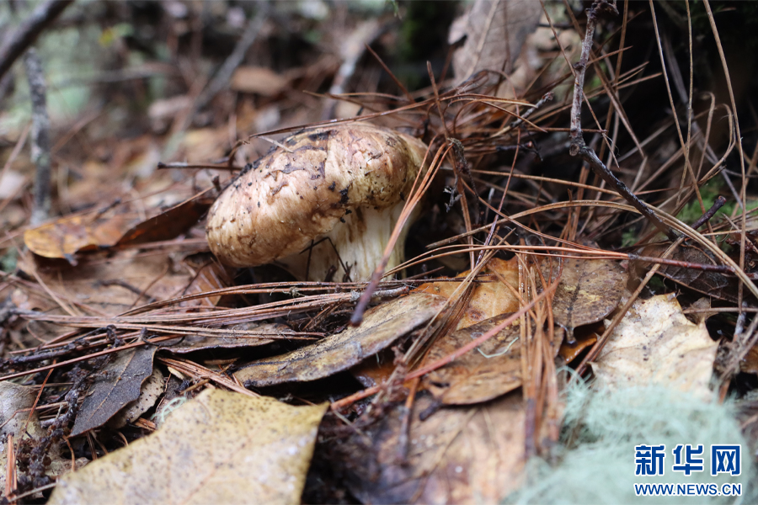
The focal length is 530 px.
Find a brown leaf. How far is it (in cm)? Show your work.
Pixel: (345, 343)
Endpoints: (246, 384), (445, 301)
Apparent size = sqrt((445 - 246)**2 + (384 - 301)**2) = 216 px
True size ~ 6.8 cm
Distance from the camera = focal length * true size / apparent size = 530 * 6.8 / 216 = 16.7 cm
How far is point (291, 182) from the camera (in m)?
0.182
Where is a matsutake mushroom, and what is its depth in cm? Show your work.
Pixel: (319, 204)
Endpoints: (210, 244), (422, 162)
Apparent size = sqrt((422 - 210)**2 + (244 - 162)**2) = 227 px
True size ~ 8.1 cm
Distance from the camera = focal length * true size / apparent size = 530 * 8.1 / 227 = 18.9 cm
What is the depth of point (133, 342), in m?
0.191
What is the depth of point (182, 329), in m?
0.192
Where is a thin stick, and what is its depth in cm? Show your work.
Pixel: (39, 137)
Endpoints: (32, 48), (42, 221)
Apparent size = sqrt((42 - 32)**2 + (221 - 48)**2) = 173 px
True size ~ 9.7 cm
Distance from the camera = focal length * true size / apparent size = 530 * 9.7 / 173 = 29.7 cm
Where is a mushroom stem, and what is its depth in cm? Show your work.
Pixel: (352, 247)
Endpoints: (291, 273), (418, 213)
Apparent size = sqrt((418 - 291)**2 + (273 - 213)**2) = 140 px
True size ~ 5.6 cm
Distance from the camera = focal length * true size / apparent size = 530 * 5.6 / 140 = 21.2 cm
